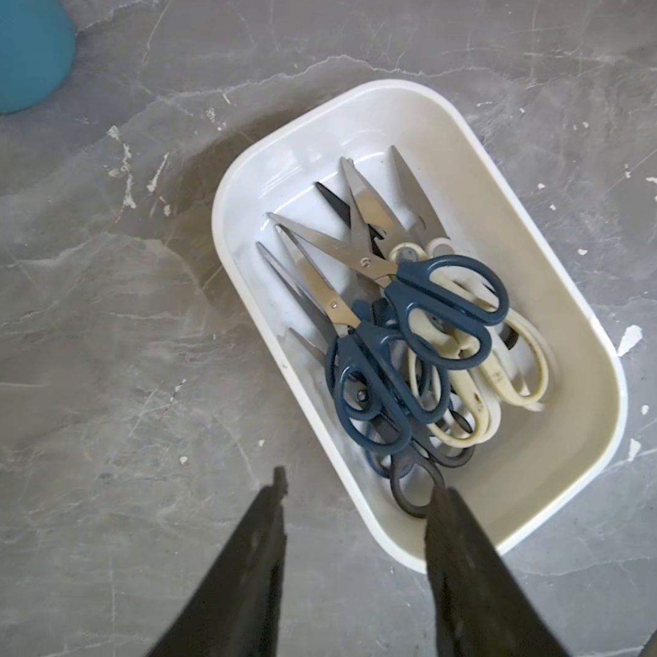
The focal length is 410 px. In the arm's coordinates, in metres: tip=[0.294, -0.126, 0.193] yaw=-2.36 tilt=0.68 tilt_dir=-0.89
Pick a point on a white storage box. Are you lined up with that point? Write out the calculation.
White storage box: pixel (590, 334)
Where the gripper would land, going straight down: (332, 425)
Error right in the image ≈ 0.145 m
Error up in the image ≈ 0.047 m
Image right, in the arm's axes = (cos(yaw), sin(yaw)) = (cos(-2.36), sin(-2.36)) = (-0.710, -0.704)
Image up, in the arm's axes = (-sin(yaw), cos(yaw)) = (0.704, -0.710)
Move = error right · image right + error up · image up = 0.145 · (-0.710, -0.704) + 0.047 · (0.704, -0.710) = (-0.070, -0.135) m
New position = tip + move = (0.294, -0.126) + (-0.070, -0.135) = (0.224, -0.261) m
Length of the move = √((-0.070)² + (-0.135)²) = 0.152 m
Lined up (within 0.02 m)? 0.152 ≥ 0.02, so no
